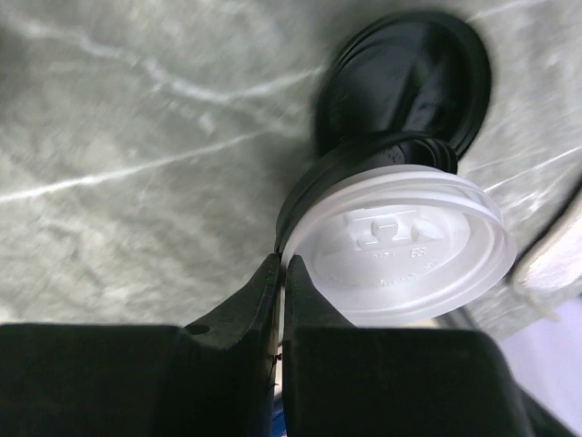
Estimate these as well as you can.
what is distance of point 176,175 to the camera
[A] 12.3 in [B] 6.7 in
[B]
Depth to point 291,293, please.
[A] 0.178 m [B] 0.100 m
[B]
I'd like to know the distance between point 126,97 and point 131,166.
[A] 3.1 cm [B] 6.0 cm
[A]
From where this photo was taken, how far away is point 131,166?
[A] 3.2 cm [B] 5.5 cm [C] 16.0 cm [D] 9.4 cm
[C]
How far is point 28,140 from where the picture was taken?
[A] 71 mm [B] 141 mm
[B]
